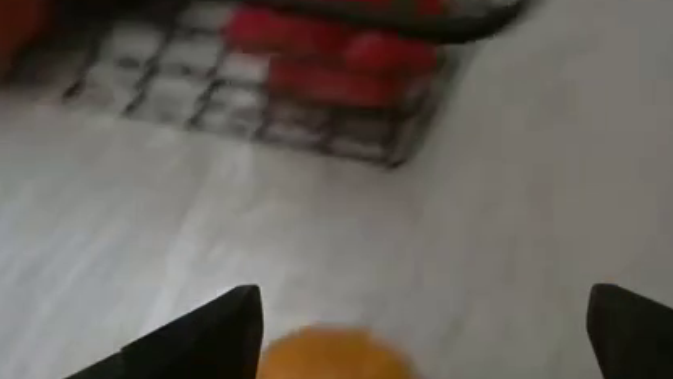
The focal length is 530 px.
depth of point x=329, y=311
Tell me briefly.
Estimated at 206 millimeters.
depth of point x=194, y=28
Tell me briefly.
Estimated at 257 millimeters.
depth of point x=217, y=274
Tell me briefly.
Estimated at 212 millimeters.
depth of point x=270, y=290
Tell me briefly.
Estimated at 210 millimeters.
